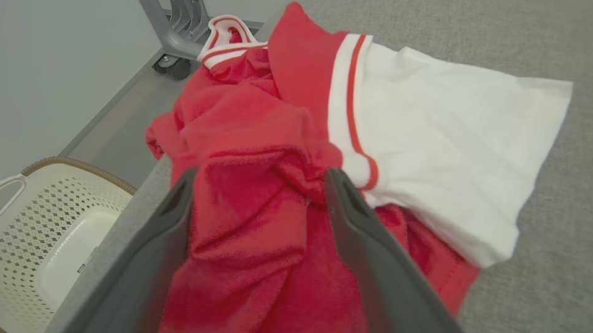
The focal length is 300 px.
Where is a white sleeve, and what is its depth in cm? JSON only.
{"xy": [459, 122], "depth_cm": 14.8}
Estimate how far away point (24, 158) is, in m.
0.548
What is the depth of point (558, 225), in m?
0.121
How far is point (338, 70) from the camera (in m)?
0.170
